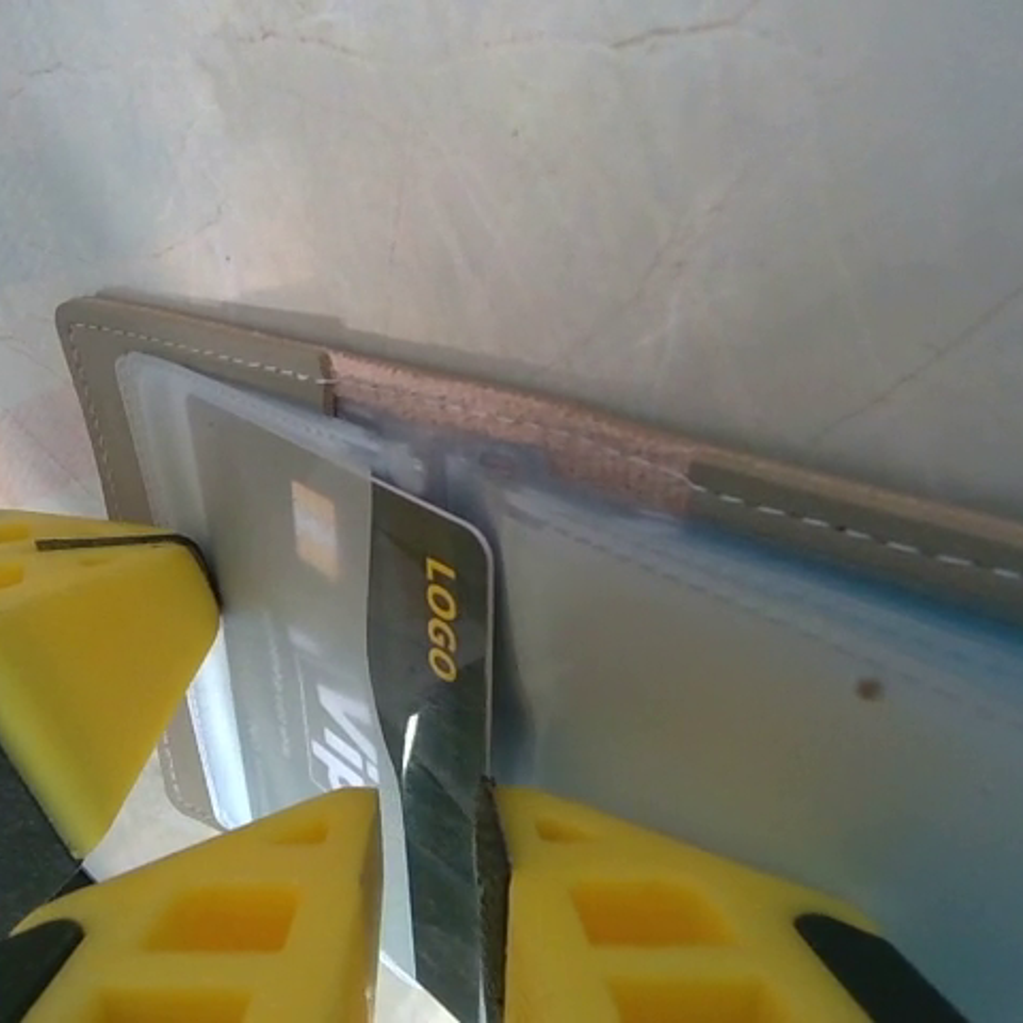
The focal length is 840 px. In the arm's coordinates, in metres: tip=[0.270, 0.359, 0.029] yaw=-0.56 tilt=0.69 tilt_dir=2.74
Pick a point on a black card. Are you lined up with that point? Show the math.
Black card: pixel (425, 715)
Going straight down, the gripper lands at: (482, 775)
Offset right in the image: about -0.008 m
Offset up in the image: about 0.004 m
Image right, in the arm's axes = (cos(yaw), sin(yaw)) = (cos(-0.56), sin(-0.56)) = (0.847, -0.531)
Image up, in the arm's axes = (-sin(yaw), cos(yaw)) = (0.531, 0.847)
Move = offset right * image right + offset up * image up = -0.008 * (0.847, -0.531) + 0.004 * (0.531, 0.847) = (-0.005, 0.008) m
Target = tip + move = (0.270, 0.359) + (-0.005, 0.008) = (0.265, 0.367) m
Distance to move = sqrt((-0.005)^2 + 0.008^2) = 0.009 m
Lined up (within 0.02 m)? 0.009 < 0.02, so yes
